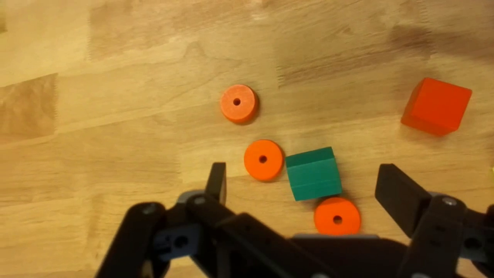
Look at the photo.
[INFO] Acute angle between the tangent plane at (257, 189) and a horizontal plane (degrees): 0 degrees
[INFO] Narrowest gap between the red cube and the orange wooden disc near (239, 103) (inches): 4.8 inches
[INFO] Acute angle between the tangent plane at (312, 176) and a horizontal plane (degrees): 10 degrees
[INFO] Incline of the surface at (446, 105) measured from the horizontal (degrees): 1 degree
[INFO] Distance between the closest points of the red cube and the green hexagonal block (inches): 2.4 inches
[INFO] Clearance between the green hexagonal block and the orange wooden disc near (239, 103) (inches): 2.2 inches
